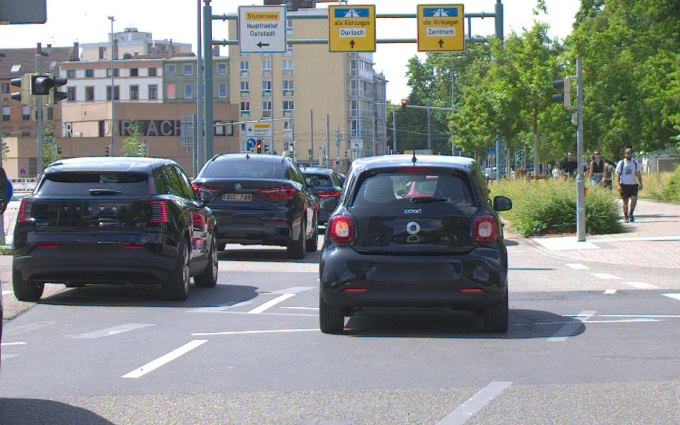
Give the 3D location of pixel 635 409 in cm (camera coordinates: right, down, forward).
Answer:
(179, 119, 1176)

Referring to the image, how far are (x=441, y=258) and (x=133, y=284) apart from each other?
510 centimetres

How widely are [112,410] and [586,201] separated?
2956 centimetres

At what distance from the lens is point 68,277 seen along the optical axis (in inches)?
786

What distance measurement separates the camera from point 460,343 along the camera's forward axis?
15.7 m

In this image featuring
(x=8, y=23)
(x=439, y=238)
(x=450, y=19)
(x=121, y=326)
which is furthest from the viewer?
(x=450, y=19)

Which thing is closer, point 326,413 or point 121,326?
point 326,413

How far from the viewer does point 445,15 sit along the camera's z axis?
71.1 meters

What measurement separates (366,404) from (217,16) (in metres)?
54.8

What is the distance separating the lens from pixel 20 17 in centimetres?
3317

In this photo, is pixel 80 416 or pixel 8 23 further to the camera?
pixel 8 23

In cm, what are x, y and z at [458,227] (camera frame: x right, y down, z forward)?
(98, 12, 1602)

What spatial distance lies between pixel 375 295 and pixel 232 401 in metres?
4.24

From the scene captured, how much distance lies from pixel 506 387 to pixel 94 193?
7931 mm

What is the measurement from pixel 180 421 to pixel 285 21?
198 feet

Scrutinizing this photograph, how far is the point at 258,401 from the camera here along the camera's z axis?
1193 centimetres

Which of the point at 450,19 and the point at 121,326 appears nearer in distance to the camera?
the point at 121,326

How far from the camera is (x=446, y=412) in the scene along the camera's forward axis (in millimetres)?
11556

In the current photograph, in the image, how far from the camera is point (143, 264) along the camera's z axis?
778 inches

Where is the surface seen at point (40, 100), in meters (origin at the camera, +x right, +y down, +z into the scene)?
(-5.74, -2.14, 37.25)

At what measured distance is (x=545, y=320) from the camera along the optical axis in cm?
1817

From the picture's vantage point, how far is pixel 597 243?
35.5 metres

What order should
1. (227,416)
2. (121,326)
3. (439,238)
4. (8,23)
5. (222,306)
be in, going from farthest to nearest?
(8,23) > (222,306) > (121,326) > (439,238) > (227,416)
